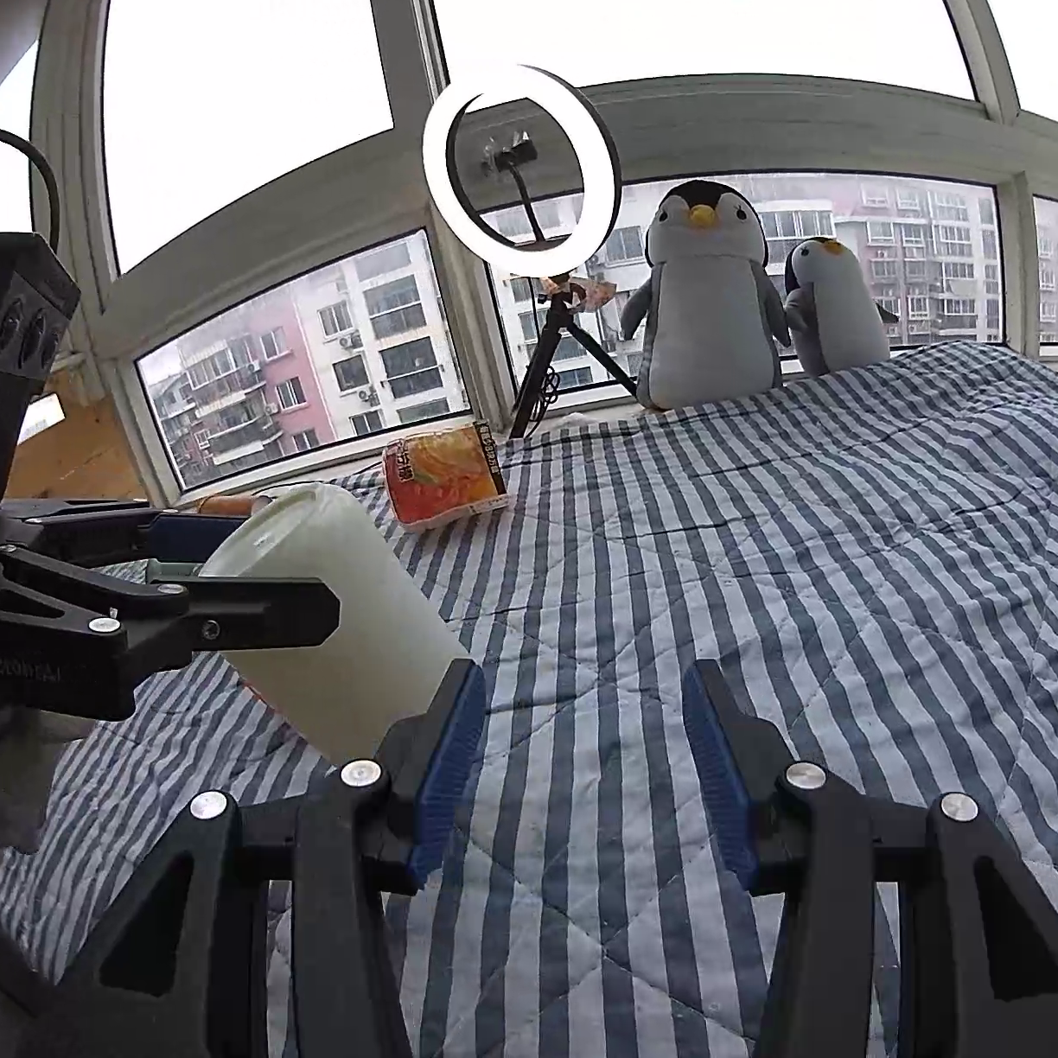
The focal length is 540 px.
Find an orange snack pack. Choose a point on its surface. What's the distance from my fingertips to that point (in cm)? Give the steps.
Where the fingertips would meet: pixel (584, 682), depth ≈ 12.9 cm
Orange snack pack: pixel (447, 474), depth ≈ 42.3 cm
Ahead = object depth − fingertip depth = 42.3 − 12.9 = 29.4 cm
Right of the fingertips ≈ -10.9 cm
Down from the fingertips ≈ -8.5 cm
Straight-line distance = √(ahead² + right² + down²) = √(29.4² + (-10.9)² + (-8.5)²) = 32.5 cm
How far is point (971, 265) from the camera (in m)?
0.619
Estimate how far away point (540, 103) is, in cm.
36.9
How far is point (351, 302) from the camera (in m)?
0.694
